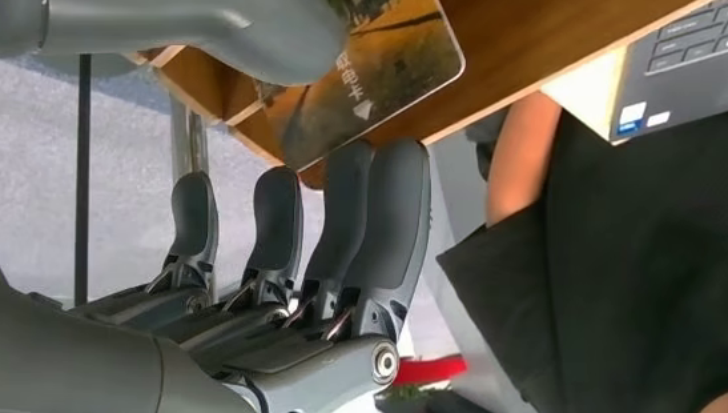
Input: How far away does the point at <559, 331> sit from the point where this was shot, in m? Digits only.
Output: 0.681
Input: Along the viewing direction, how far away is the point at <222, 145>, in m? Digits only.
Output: 1.862
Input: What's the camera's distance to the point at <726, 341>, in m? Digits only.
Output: 0.604
